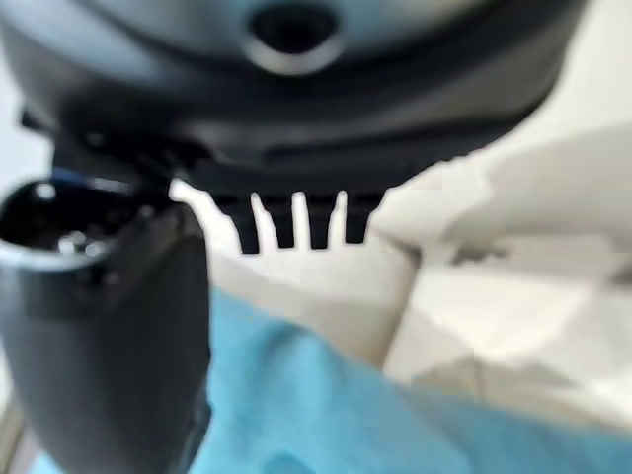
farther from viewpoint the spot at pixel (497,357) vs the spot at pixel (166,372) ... spot at pixel (497,357)
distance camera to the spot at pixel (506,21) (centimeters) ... 3.5
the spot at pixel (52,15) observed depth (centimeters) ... 3.2
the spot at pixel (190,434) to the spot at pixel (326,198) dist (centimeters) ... 7.9
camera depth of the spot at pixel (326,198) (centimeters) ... 10.2
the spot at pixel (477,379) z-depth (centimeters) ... 28.2
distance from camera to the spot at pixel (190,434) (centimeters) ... 7.7
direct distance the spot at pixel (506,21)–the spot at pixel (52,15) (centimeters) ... 5.1
